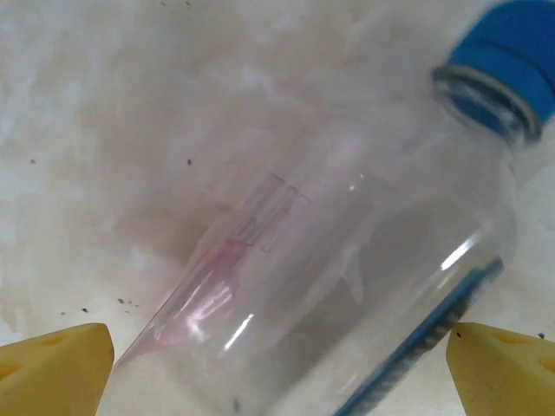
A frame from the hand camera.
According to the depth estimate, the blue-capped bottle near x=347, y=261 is 0.123 meters from the camera.
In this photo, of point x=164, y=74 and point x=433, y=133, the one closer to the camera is point x=433, y=133.
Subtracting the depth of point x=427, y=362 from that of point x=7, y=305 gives 0.045 meters.
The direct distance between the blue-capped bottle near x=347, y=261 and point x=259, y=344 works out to 0.047 meters.
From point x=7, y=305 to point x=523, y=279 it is 0.216 meters.
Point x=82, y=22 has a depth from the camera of 0.156 meters.
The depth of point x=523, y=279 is 0.110 meters.
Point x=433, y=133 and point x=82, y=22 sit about 0.161 meters from each other.
